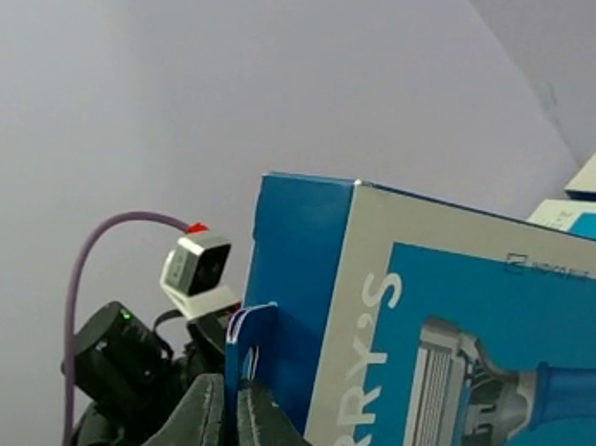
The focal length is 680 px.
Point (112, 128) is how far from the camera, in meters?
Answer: 0.824 meters
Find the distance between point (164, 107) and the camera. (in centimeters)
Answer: 84.8 centimeters
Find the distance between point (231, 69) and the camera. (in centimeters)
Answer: 87.9 centimeters
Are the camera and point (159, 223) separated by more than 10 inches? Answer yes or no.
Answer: yes
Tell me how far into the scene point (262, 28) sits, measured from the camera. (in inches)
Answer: 35.0 inches
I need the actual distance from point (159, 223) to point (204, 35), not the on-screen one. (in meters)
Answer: 0.240 meters
